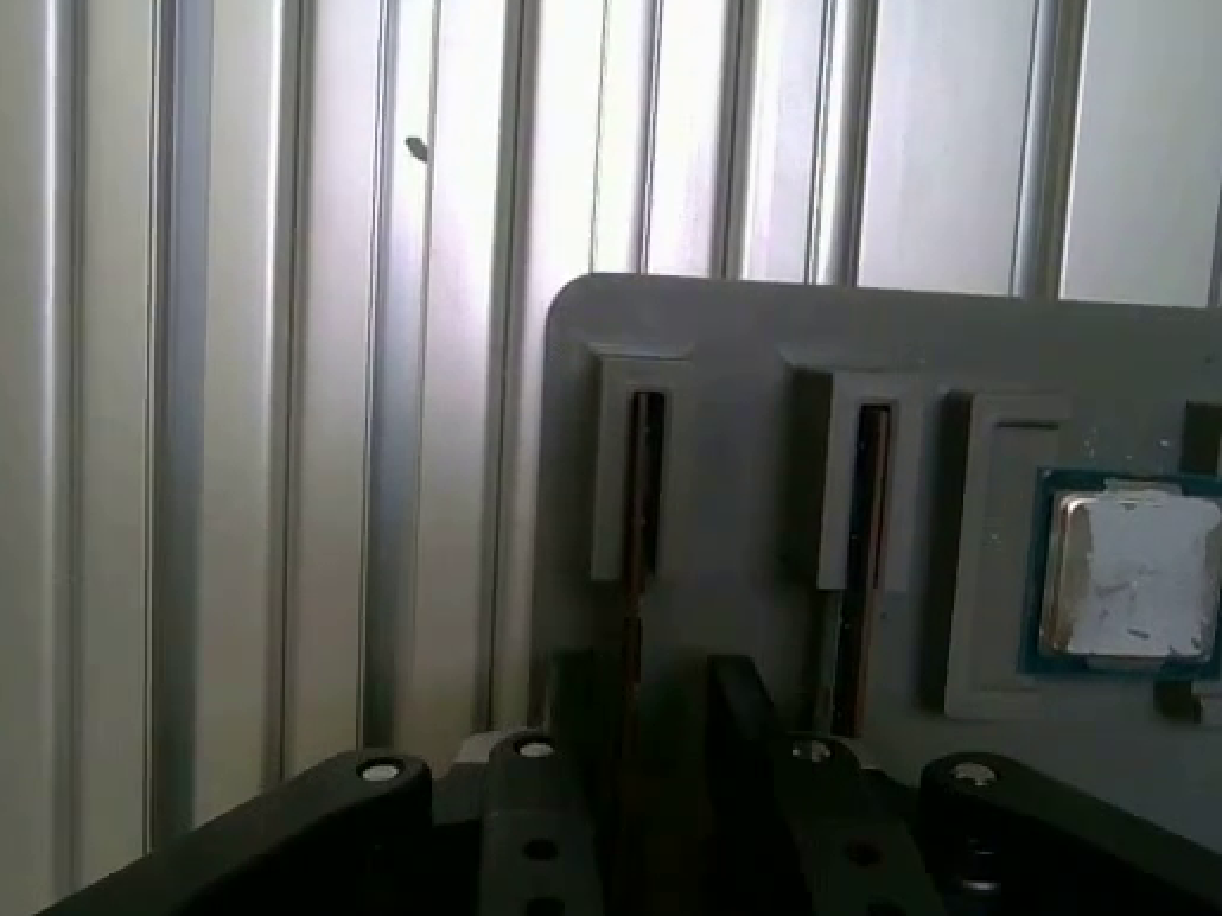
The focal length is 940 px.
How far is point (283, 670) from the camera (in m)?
0.18
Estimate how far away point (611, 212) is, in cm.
17.2
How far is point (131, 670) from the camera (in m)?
0.18
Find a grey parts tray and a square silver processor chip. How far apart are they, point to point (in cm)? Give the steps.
Grey parts tray: at (997, 392), depth ≈ 16.4 cm
Square silver processor chip: at (1135, 549), depth ≈ 16.1 cm
Difference across the image ≈ 3.5 cm
Depth difference = 16.4 - 16.1 = 0.3 cm
Distance = √(difference across the image² + depth difference²) = √(3.5² + 0.3²) = 3.5 cm
